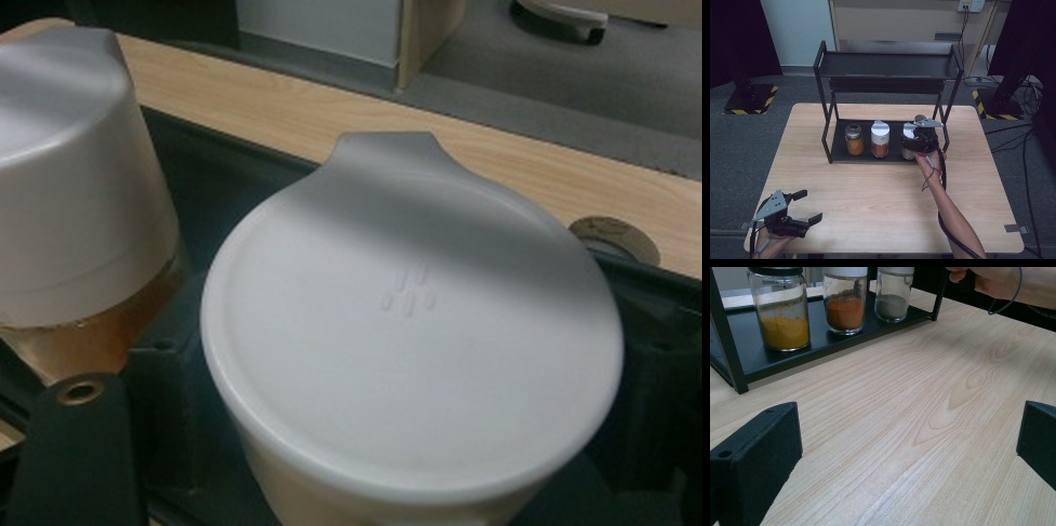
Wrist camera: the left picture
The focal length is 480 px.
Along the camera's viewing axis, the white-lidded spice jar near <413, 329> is 0.06m out.
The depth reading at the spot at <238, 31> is 1.70m.
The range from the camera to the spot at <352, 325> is 0.07m.
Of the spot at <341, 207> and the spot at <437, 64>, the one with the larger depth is the spot at <437, 64>.
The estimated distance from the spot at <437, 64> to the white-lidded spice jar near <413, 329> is 1.86m.
